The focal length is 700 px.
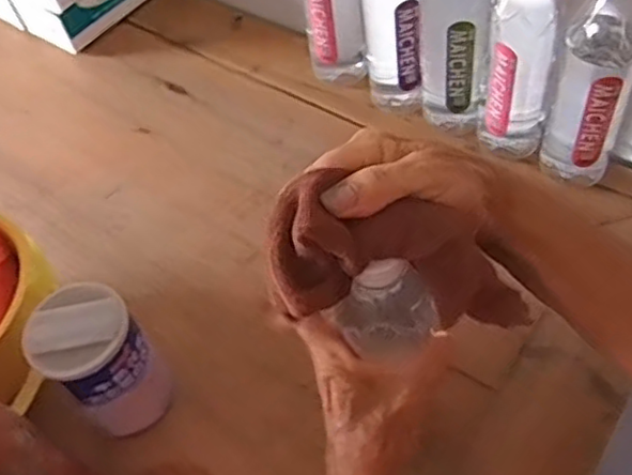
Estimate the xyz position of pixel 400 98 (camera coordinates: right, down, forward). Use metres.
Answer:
(0.084, -0.137, 0.677)

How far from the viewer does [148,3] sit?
832 mm

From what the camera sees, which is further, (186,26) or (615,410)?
(186,26)

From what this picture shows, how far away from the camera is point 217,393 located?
567mm

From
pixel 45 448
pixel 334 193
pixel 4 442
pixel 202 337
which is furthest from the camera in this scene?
pixel 202 337

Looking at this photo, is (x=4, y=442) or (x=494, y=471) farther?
(x=494, y=471)

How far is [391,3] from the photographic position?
0.58 meters

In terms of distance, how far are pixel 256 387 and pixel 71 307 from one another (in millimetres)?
169

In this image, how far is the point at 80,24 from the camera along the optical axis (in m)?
0.78

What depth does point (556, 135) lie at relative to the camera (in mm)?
606

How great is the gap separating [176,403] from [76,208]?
0.755 feet

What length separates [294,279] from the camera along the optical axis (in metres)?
0.34

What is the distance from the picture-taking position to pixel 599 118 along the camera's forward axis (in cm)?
53.1

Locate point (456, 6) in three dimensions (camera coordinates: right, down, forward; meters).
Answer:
(0.115, -0.189, 0.554)

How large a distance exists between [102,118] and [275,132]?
0.616 feet

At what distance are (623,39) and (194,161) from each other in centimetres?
40.9

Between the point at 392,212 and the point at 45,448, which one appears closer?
the point at 392,212

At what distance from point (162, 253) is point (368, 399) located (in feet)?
0.97

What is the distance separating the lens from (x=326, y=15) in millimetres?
634

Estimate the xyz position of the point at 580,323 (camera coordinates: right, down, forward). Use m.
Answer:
(0.150, 0.048, 0.392)

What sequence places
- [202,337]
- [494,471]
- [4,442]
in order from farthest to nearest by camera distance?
[202,337] > [494,471] > [4,442]

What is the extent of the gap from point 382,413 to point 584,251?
14.6 centimetres

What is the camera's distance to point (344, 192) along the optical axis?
0.33 metres
